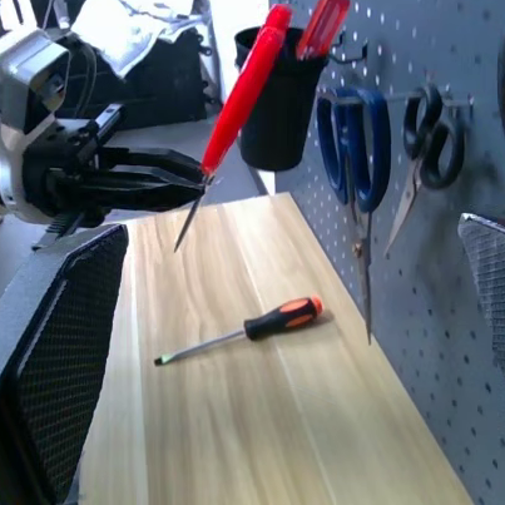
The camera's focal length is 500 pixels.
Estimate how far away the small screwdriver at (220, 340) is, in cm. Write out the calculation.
Real span ≈ 17.9 cm
Endpoints: (156, 365), (320, 304)
Span in pixels = √((320 - 156)² + (365 - 304)²) = 175 px
Depth = focal length × real span / span in pixels = 500 × 17.9 / 175 = 51.1 cm
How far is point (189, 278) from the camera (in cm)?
59.6
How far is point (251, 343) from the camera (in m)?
0.504
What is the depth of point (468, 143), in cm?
27.7
